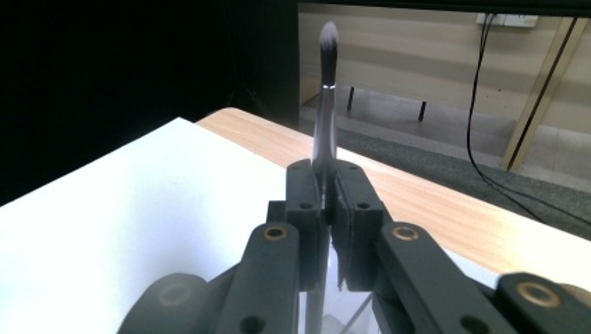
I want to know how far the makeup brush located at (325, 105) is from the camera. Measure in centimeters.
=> 9.0 cm
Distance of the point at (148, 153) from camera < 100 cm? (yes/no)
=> yes
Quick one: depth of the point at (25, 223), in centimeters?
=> 34.7 cm
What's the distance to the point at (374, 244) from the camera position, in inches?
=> 3.0 in
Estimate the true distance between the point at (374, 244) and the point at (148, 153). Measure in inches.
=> 17.0 in
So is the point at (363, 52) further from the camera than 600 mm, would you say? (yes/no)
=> yes
